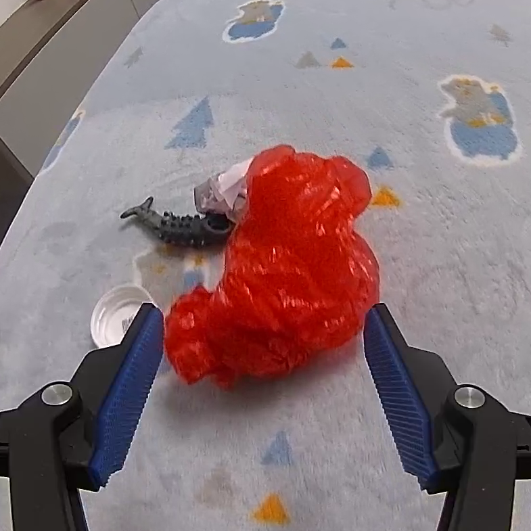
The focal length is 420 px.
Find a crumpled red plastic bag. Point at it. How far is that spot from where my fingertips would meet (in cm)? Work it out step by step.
Where the fingertips would meet: at (266, 334), depth: about 12.9 cm
Crumpled red plastic bag: at (282, 285), depth: about 15.5 cm
Forward = object depth - fingertip depth = 15.5 - 12.9 = 2.6 cm
Right of the fingertips: about 0.6 cm
Down from the fingertips: about -1.2 cm
Distance = sqrt(forward^2 + right^2 + down^2) = sqrt(2.6^2 + 0.6^2 + (-1.2)^2) = 2.9 cm
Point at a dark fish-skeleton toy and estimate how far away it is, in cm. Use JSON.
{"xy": [174, 224], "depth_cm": 23.7}
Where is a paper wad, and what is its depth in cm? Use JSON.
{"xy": [221, 187], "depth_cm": 21.8}
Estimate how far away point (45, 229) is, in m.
0.276
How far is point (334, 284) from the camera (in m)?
0.160
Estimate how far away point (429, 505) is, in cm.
13.5
